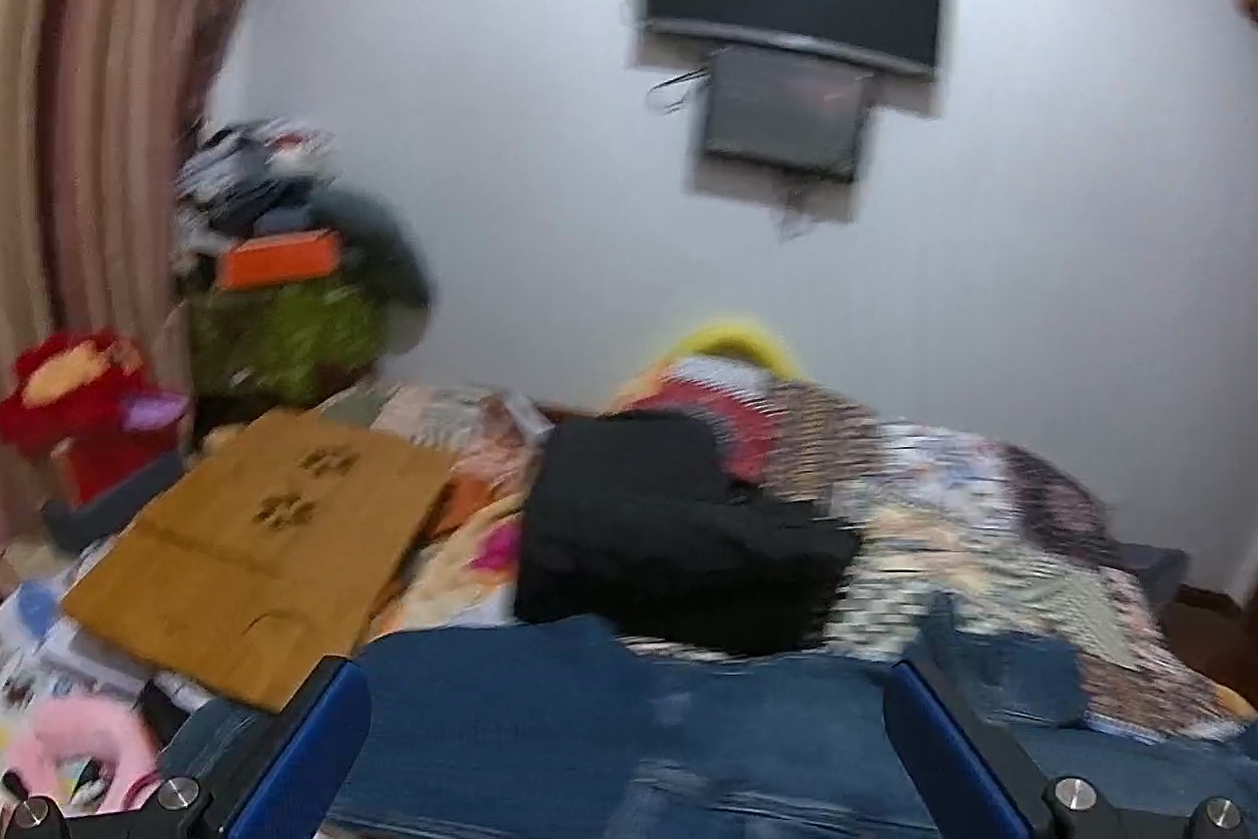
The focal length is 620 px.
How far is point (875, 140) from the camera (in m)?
1.21
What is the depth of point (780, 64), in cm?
112.0
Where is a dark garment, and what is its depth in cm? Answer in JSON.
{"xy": [638, 531], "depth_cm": 42.3}
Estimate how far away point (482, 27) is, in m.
1.25
